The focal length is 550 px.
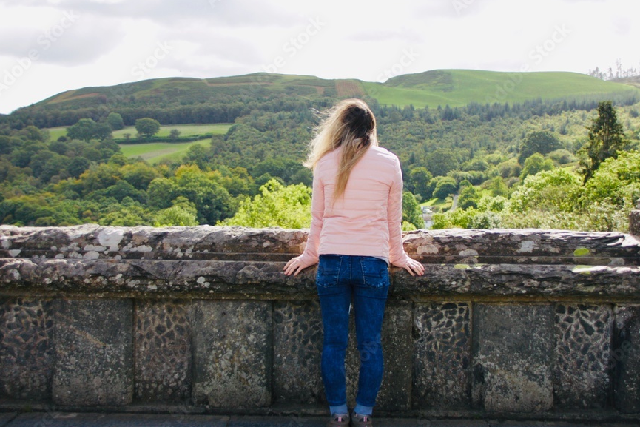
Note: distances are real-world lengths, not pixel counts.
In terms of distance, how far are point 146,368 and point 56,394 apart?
0.51 metres

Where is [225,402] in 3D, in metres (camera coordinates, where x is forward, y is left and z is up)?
(3.07, 0.52, -1.04)

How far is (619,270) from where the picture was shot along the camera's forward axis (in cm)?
286

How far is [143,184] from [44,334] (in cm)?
6655

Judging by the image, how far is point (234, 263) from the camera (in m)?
2.98

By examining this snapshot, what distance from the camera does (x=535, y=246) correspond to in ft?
9.94

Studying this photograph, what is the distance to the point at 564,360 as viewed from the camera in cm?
300

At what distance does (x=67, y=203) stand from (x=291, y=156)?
3219 centimetres

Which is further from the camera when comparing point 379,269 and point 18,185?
point 18,185

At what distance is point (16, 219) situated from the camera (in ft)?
131

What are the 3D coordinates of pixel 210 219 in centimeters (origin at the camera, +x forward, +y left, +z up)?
(6544, 1292, -70)

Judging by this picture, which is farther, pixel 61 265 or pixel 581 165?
pixel 581 165

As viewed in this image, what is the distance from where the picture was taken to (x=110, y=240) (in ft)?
10.3

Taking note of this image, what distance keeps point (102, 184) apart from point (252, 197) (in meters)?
16.9

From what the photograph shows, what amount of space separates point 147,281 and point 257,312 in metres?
0.61

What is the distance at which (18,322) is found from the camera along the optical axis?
3130 millimetres

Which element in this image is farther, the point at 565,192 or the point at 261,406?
the point at 565,192

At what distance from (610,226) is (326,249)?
138ft

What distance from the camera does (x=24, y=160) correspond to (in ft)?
208

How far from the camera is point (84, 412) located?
3.08 metres

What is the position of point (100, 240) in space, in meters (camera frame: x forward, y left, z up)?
(3.15, 1.24, -0.15)
